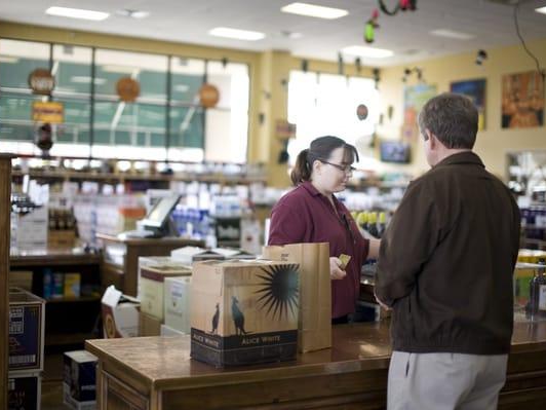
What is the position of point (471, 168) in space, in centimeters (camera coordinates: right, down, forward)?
(64, -12, 254)

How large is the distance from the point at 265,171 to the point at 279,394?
12.6 metres

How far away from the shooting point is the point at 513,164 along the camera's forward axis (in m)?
14.0

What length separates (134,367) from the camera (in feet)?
8.46

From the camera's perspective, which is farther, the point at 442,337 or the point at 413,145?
the point at 413,145

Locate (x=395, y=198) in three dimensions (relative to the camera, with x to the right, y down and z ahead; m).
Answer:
(2.11, -0.11, 13.50)

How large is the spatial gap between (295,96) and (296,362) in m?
13.5

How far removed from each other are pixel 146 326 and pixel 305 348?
2.20 metres

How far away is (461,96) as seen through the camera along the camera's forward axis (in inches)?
99.7

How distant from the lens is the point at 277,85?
50.0ft

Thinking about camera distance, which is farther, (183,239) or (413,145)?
(413,145)

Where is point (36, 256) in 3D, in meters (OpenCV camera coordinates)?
(-1.98, 0.43, 6.53)

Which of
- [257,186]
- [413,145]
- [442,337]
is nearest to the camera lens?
[442,337]

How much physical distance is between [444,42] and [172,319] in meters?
10.6

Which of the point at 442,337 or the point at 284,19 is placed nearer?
the point at 442,337

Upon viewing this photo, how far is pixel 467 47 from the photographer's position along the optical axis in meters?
14.3

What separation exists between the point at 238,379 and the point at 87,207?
635 centimetres

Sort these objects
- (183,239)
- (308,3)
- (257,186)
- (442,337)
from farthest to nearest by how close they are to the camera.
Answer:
1. (257,186)
2. (308,3)
3. (183,239)
4. (442,337)

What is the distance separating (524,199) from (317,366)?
999 cm

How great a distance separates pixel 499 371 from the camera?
2562 millimetres

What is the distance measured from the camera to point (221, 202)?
9137 mm

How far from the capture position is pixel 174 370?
254cm

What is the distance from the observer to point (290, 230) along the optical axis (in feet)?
11.7
